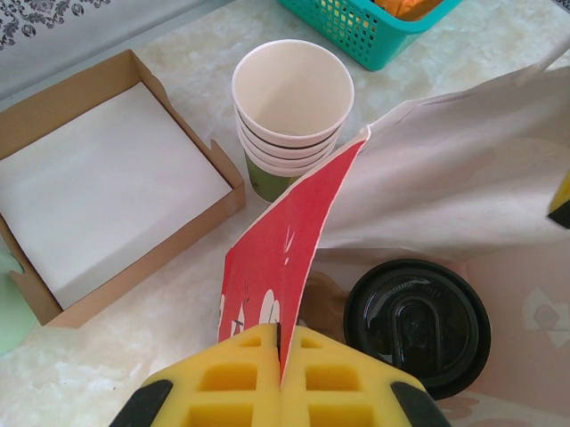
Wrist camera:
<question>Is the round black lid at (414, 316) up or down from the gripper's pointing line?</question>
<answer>Shift down.</answer>
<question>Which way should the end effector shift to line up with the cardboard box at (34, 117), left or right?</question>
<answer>Going by the photo, left.</answer>
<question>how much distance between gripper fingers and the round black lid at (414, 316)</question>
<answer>I estimate 6.2 inches.</answer>
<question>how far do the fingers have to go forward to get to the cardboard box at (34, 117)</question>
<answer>The cardboard box at (34, 117) is 11.9 inches ahead.</answer>
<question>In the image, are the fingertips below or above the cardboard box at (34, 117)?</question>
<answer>The fingertips appear below the cardboard box at (34, 117) in the image.</answer>
